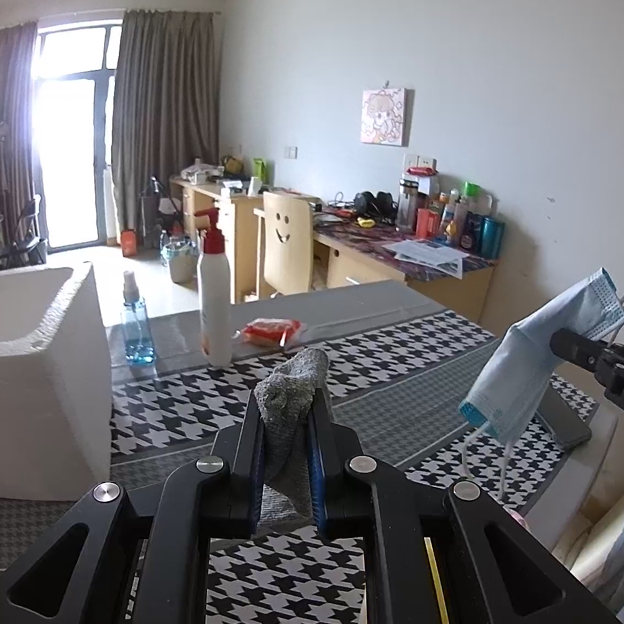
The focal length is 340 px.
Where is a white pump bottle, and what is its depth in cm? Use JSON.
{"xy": [213, 303], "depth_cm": 39.1}
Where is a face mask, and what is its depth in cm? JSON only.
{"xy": [530, 363], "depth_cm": 18.4}
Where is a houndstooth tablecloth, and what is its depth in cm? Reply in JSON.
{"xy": [183, 413], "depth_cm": 34.6}
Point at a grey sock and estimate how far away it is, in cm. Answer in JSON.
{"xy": [291, 396], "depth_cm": 10.7}
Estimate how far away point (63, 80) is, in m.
2.387
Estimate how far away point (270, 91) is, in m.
2.282
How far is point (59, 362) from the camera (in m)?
0.183
